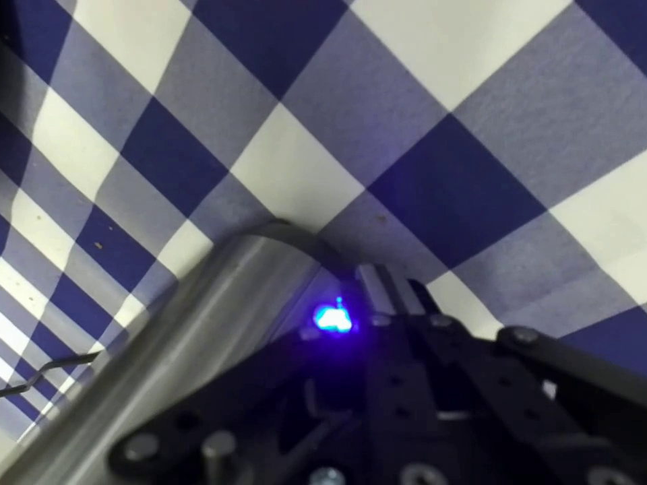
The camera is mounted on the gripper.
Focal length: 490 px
Comparing how far the point at (158, 27) and the point at (60, 88) are from the camera, the nearer is the point at (158, 27).
Comparing how far the point at (465, 424) and the point at (32, 27) are from the camera, the nearer is the point at (465, 424).
Comparing how far the point at (443, 272) and the point at (579, 214) are from the camera, the nearer is the point at (579, 214).
The photo places the point at (27, 75) at a depth of 223 millimetres.
The point at (32, 27) and the point at (443, 272) sit about 201 millimetres from each other.
The distance separating the point at (60, 88) and the point at (465, 424) is roughly 219 millimetres.
The distance separating the point at (158, 27) and the point at (579, 214) is roughly 160 millimetres.
